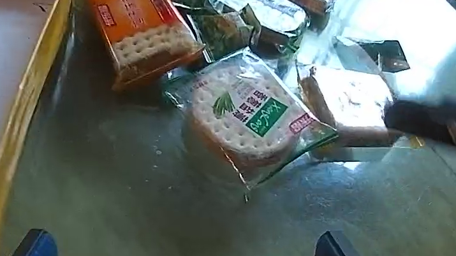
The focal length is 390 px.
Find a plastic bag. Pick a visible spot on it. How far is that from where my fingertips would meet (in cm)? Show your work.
Where the fingertips would meet: pixel (185, 230), depth ≈ 13.1 cm
Plastic bag: pixel (242, 113), depth ≈ 24.7 cm
Ahead = object depth − fingertip depth = 24.7 − 13.1 = 11.6 cm
Right of the fingertips ≈ 3.6 cm
Down from the fingertips ≈ -4.4 cm
Straight-line distance = √(ahead² + right² + down²) = √(11.6² + 3.6² + (-4.4)²) = 12.9 cm
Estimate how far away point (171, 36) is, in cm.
26.4
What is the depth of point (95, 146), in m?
0.271
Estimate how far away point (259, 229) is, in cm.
25.3
